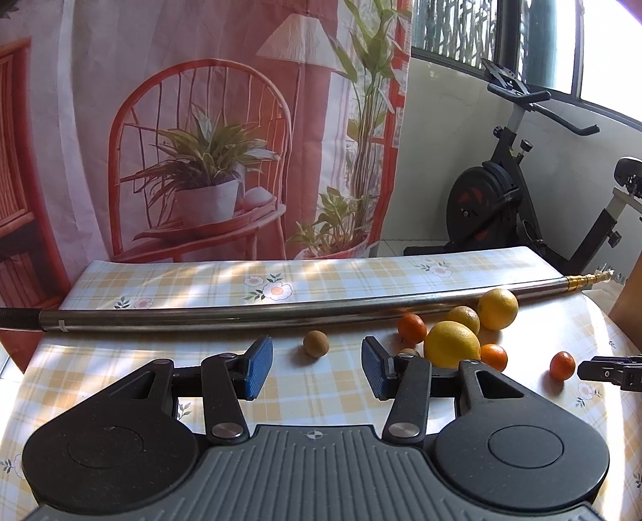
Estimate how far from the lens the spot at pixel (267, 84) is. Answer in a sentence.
The spot at pixel (267, 84) lies at roughly 52.8 cm from the camera.
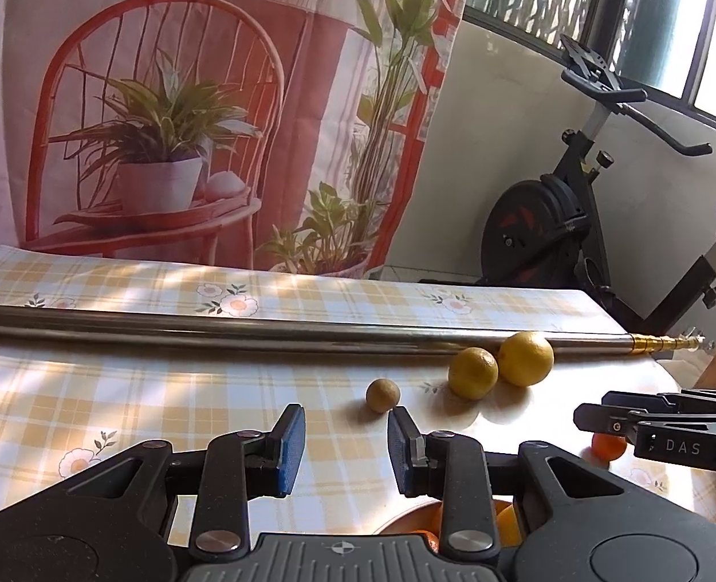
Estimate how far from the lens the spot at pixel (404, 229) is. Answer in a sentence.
The spot at pixel (404, 229) lies at roughly 156.4 cm from the camera.
